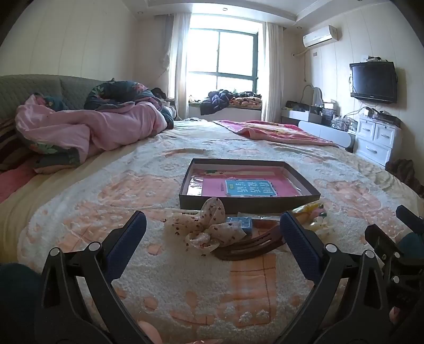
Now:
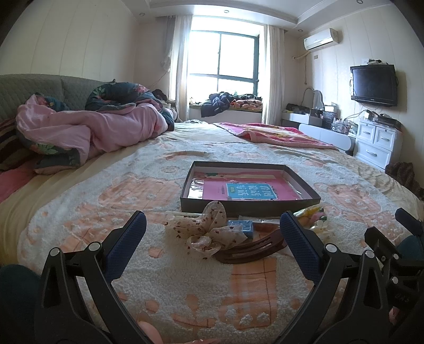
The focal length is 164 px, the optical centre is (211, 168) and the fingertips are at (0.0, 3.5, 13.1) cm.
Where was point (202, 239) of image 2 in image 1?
[201, 235]
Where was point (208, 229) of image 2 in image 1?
[207, 225]
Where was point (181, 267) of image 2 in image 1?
[180, 264]
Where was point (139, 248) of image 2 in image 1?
[138, 246]
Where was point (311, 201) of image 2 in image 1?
[311, 198]
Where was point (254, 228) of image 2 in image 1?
[253, 224]
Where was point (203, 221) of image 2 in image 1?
[201, 218]
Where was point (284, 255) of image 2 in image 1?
[283, 251]
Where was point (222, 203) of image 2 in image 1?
[220, 199]
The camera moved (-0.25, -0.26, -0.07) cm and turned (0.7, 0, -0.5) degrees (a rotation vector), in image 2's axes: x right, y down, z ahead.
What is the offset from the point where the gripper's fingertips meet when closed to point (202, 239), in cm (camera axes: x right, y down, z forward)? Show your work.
Same point in image 1: (201, 235)
Lens distortion: small
Without the rotation = (201, 235) rotated by (-0.7, 0, 0.5) degrees = (200, 237)
Shift in x = 200 − 202 = -2 px, too small to triangulate
Estimated depth ≈ 20.7 cm
Right of the camera ≈ -1.2 cm
Down from the camera ≈ 9.6 cm
From the fingertips = (right, down, depth) − fingertips = (-1.2, 9.6, 20.7) − (0.0, 3.5, 13.1) = (-1.2, 6.1, 7.6) cm
Between the fingers? no
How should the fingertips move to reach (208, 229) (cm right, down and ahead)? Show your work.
Same point in image 1: (207, 225)
Lens distortion: small
Without the rotation = (207, 225) rotated by (-0.7, 0, 0.5) degrees = (206, 227)
Shift in x = 206 − 208 = -2 px, too small to triangulate
Estimated depth ≈ 23.0 cm
Right of the camera ≈ -0.4 cm
Down from the camera ≈ 8.9 cm
From the fingertips = (right, down, depth) − fingertips = (-0.4, 8.9, 23.0) − (0.0, 3.5, 13.1) = (-0.4, 5.4, 9.9) cm
Between the fingers? no
